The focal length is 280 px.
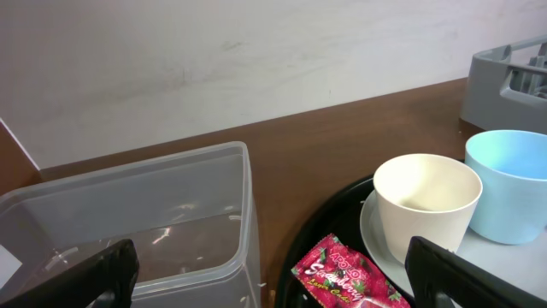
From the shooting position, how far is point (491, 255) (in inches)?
9.82

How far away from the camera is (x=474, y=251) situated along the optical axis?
0.255 meters

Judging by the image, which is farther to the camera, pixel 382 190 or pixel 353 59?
pixel 353 59

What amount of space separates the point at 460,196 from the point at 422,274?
0.594ft

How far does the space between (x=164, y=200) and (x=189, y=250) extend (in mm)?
75

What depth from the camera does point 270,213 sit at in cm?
36.3

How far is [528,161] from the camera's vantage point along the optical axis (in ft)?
0.808

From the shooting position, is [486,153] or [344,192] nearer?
[486,153]

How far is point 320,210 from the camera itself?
0.325m

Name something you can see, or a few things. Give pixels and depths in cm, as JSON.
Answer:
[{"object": "wrapper", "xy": [346, 274], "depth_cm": 25.0}]

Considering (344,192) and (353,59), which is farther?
(353,59)

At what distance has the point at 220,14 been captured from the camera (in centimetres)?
51.7

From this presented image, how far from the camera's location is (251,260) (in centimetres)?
22.3

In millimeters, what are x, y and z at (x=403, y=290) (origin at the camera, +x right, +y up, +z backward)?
(105, -110, -223)

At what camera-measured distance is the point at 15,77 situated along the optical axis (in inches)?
21.52

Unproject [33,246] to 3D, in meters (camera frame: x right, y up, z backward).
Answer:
(-0.316, -0.121, -0.361)

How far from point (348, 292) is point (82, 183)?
33.2 centimetres

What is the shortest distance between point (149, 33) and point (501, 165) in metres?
0.577
